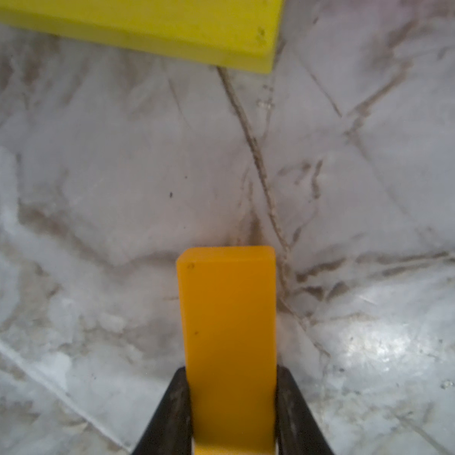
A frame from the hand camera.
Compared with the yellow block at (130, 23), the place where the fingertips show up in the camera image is lower.
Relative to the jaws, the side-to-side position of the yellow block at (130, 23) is 1 inch to the left.
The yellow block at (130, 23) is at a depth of 3 inches.
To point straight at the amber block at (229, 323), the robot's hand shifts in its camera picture up.
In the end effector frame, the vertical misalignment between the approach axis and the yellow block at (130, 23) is 4 inches up.
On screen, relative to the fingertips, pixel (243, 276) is higher.
